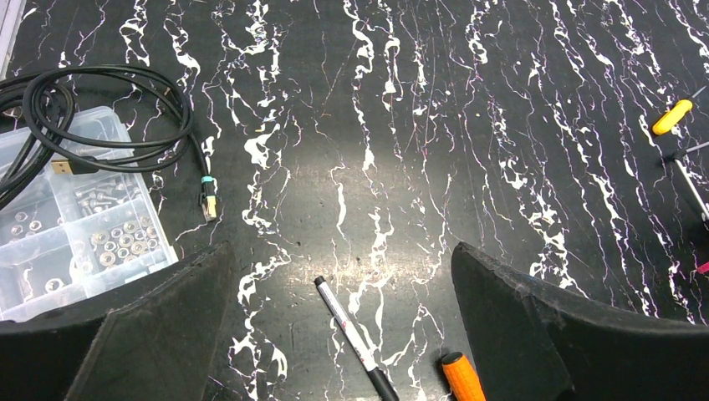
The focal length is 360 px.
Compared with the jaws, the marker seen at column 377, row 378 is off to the right.
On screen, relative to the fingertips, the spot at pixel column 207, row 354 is lower.
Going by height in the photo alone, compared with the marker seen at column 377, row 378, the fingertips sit higher.
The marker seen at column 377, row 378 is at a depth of 34 cm.
